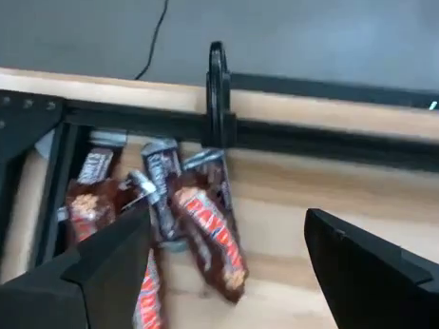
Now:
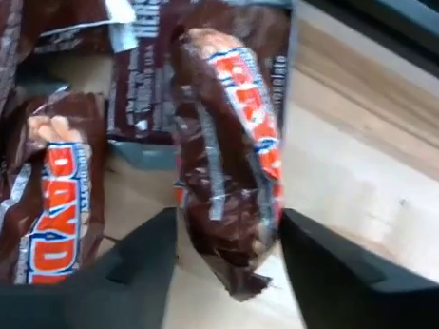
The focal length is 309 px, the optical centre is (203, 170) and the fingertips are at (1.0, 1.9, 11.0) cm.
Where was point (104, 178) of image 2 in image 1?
[160, 262]
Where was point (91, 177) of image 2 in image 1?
[155, 263]
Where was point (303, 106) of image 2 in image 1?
[247, 197]
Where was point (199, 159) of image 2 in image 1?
[194, 243]
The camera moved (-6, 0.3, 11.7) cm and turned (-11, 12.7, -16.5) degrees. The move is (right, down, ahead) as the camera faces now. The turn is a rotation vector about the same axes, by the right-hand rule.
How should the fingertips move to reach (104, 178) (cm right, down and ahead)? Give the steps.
Same point in image 1: (160, 262)
Lens distortion: small
With the camera's turn undone = (160, 262) rotated by (11, -12.7, 16.5) degrees = (73, 178)
Shift in x = 73 - 104 = -31 px
Pixels from centre = 73 - 203 = -130 px
Depth = (focal length · move right - pixels from centre · move ahead) / shift = (309 · (-6) - (-130) · 11.7) / (-31) = (-1854 - (-1521)) / (-31) = -333 / (-31) = 10.7 cm
Right of the camera = (x - centre x) · depth / focal length = (104 - 203) · 10.7 / 309 = -3.4 cm
Down from the camera = (y - centre y) · depth / focal length = (178 - 170) · 10.7 / 309 = 0.3 cm
Offset = (right, down, depth) - fingertips = (-3.4, 0.3, 10.7) - (1.0, 1.9, 11.0) = (-4.4, -1.6, -0.3) cm
If I closed now, would that point be between the fingertips? maybe
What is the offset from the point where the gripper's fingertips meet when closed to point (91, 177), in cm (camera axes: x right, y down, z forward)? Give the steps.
Same point in image 1: (155, 263)
Lens distortion: small, but the shift is too small to rely on once the turn is undone
Estimated depth ≈ 9.8 cm
Right of the camera = (x - centre x) · depth / focal length = (91 - 203) · 9.8 / 309 = -3.6 cm
Down from the camera = (y - centre y) · depth / focal length = (177 - 170) · 9.8 / 309 = 0.2 cm
Offset = (right, down, depth) - fingertips = (-3.6, 0.2, 9.8) - (1.0, 1.9, 11.0) = (-4.6, -1.7, -1.2) cm
If I closed now, would that point be between the fingertips? no
